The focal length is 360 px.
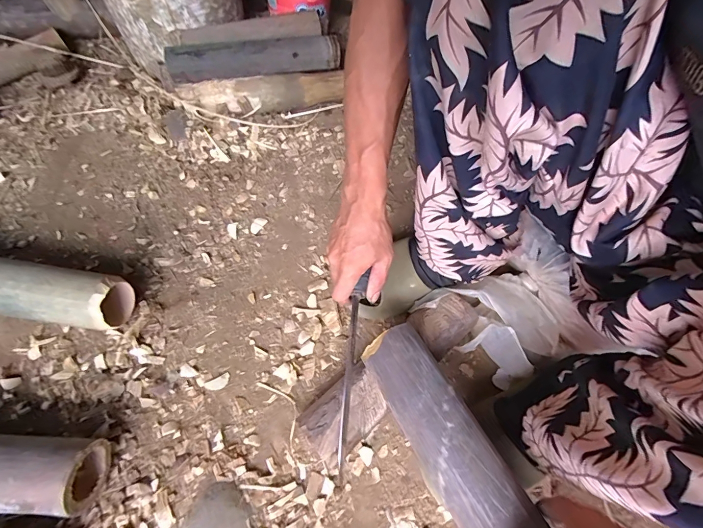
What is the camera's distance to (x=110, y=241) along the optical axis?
0.586 m

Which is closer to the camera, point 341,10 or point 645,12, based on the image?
point 645,12

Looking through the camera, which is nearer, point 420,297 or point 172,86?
point 420,297

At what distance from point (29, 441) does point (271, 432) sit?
0.264 metres

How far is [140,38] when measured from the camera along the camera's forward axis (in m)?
0.710

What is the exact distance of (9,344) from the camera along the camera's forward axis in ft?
1.620

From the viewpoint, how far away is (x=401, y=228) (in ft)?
2.075

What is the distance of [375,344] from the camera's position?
1.354 ft

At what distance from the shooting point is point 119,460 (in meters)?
0.443

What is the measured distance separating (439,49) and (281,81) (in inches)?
22.48

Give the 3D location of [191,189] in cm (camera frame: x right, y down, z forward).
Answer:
(-28.9, -13.4, 65.3)

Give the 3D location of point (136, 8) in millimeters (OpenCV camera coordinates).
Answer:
(-389, -461, 653)

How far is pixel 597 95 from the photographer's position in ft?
0.725

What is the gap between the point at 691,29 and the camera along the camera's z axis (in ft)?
0.628

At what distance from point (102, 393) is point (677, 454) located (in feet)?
1.928

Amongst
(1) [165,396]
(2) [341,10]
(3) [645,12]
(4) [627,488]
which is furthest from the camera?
(2) [341,10]

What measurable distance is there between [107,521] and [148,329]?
22.7cm

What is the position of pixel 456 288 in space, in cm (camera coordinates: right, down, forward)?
(15.2, 3.5, 52.2)

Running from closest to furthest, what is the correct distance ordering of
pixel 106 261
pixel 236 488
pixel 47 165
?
pixel 236 488 → pixel 106 261 → pixel 47 165

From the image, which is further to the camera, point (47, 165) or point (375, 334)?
point (47, 165)

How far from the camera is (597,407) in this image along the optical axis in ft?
1.041

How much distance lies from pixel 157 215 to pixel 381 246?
0.426m

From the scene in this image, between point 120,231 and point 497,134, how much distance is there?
600mm
